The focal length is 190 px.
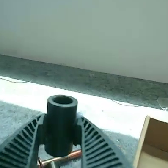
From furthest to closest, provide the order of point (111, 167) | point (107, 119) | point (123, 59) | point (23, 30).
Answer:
point (23, 30), point (123, 59), point (107, 119), point (111, 167)

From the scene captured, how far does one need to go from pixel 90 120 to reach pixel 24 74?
218 mm

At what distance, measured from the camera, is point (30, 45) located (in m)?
0.513

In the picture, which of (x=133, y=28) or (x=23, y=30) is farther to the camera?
(x=23, y=30)

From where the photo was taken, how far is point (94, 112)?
1.148ft

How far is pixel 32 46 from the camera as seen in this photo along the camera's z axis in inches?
20.20

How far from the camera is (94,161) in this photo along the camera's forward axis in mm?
87

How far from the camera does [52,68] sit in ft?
1.619

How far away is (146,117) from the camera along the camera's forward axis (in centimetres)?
26.4

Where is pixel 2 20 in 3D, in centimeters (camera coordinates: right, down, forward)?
(-22.0, -17.2, 50.0)

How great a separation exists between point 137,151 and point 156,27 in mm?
290

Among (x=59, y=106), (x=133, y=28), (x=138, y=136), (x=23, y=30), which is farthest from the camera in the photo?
(x=23, y=30)

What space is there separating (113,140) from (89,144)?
20.8 centimetres

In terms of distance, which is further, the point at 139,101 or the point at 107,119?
the point at 139,101

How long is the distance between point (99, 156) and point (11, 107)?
11.52 inches

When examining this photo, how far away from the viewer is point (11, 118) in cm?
32.0

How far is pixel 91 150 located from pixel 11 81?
37.5 cm

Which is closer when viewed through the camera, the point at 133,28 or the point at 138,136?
the point at 138,136

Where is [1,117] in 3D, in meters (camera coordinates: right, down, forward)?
(-0.142, 0.058, 0.320)

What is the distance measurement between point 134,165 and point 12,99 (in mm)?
260

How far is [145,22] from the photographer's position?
413 mm

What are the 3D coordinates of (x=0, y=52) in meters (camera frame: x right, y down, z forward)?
(-0.249, -0.092, 0.553)

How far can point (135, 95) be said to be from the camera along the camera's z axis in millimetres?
409
